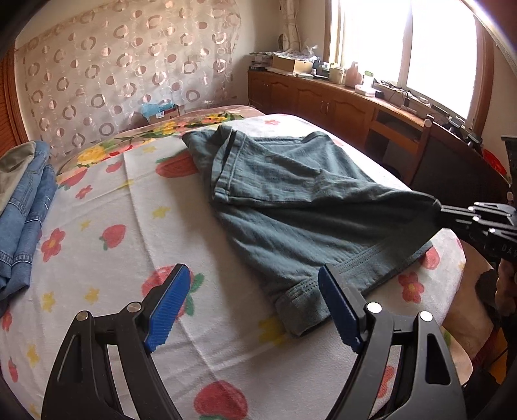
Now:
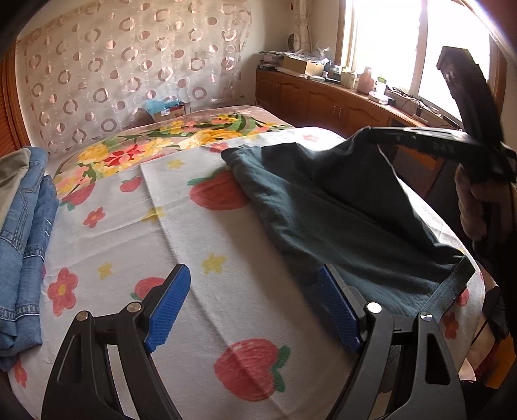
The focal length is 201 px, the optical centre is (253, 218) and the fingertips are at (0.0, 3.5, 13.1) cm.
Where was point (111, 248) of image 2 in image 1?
[92, 210]
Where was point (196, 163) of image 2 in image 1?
[166, 148]
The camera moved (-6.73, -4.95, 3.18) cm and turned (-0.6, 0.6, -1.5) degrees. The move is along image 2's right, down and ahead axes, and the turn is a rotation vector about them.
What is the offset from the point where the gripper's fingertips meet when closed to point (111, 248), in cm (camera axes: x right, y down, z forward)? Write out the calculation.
In image 1: (92, 210)
Lens distortion: too large to triangulate
Depth ~ 16.6 cm
Right of the camera ~ -14.5 cm
Down from the camera ~ 3.1 cm
From the fingertips = (right, down, depth) - fingertips = (-14.5, 3.1, 16.6) - (0.0, 3.5, 13.1) = (-14.5, -0.4, 3.5) cm
Is that point where the fingertips would close? no
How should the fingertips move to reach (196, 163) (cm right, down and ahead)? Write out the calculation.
In image 1: (166, 148)
Lens distortion: too large to triangulate
Depth ~ 26.5 cm
Right of the camera ~ -8.0 cm
Down from the camera ~ -7.7 cm
From the fingertips = (right, down, depth) - fingertips = (-8.0, -7.7, 26.5) - (0.0, 3.5, 13.1) = (-8.0, -11.2, 13.4) cm
Is that point where the fingertips would close? no
